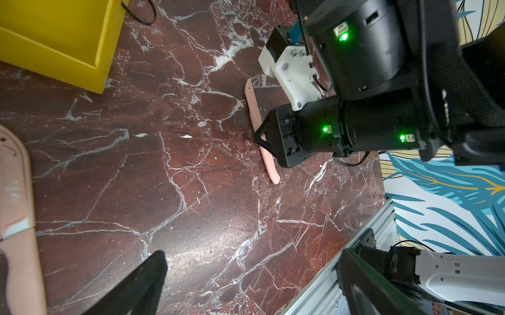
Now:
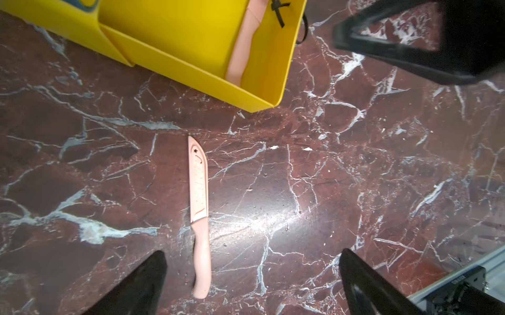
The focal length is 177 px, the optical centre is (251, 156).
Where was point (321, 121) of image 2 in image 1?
[198, 109]
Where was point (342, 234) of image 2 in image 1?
[241, 221]
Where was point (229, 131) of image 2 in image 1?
[68, 117]
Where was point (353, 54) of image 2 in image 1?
[223, 50]
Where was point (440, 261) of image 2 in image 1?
[339, 231]
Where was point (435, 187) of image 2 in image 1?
[321, 167]
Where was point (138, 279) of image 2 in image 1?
on the gripper
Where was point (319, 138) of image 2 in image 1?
[199, 125]
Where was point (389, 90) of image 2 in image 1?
[264, 85]
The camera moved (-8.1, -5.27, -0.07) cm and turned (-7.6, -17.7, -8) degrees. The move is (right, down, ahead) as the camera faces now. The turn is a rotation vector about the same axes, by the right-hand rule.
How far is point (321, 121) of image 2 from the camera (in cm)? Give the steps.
Match in image 1: (198, 109)
Lens distortion: small
Without the rotation = (198, 109) rotated by (7.6, 17.7, 8) degrees = (262, 82)
Disparity in x = 262 - 321 = -59 px
Pixels from centre = 262 - 251 = 11 px
Depth = (focal length * move right - pixels from centre * move ahead) / disparity = (177 * (-8.1) - 11 * (-0.07)) / (-59) = (-1433.7 - (-0.77)) / (-59) = -1432.93 / (-59) = 24.3 cm
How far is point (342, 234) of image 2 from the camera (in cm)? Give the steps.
Match in image 1: (241, 221)
Lens distortion: small, but non-square pixels can throw off triangulation
Depth by eye: about 27.2 cm
